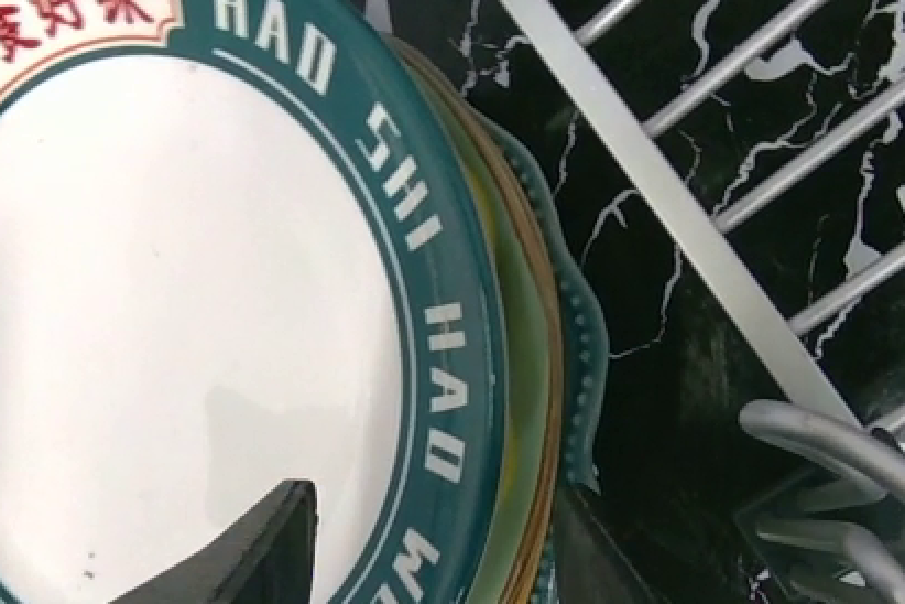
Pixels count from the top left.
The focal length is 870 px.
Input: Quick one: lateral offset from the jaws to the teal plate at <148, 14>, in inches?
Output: 2.4 inches left
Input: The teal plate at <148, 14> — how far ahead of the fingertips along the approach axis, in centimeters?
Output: 10.2 centimeters
